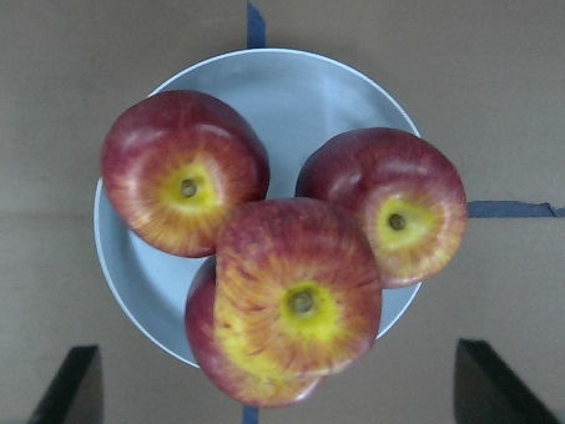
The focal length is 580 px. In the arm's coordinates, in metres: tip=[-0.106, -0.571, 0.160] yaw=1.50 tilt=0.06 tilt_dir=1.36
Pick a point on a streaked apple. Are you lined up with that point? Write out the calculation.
Streaked apple: pixel (183, 157)
Where the gripper would land: (261, 307)
Gap right in the image ≈ -0.026 m
Gap up in the image ≈ 0.045 m
Image right, in the arm's axes = (cos(yaw), sin(yaw)) = (cos(1.50), sin(1.50)) = (0.071, 0.997)
Image up, in the arm's axes = (-sin(yaw), cos(yaw)) = (-0.997, 0.071)
Move = gap right · image right + gap up · image up = -0.026 · (0.071, 0.997) + 0.045 · (-0.997, 0.071) = (-0.047, -0.023) m
Target = tip + move = (-0.106, -0.571) + (-0.047, -0.023) = (-0.153, -0.594) m
Length of the move = √((-0.047)² + (-0.023)²) = 0.052 m
Lined up (within 0.02 m)? 0.052 ≥ 0.02, so no
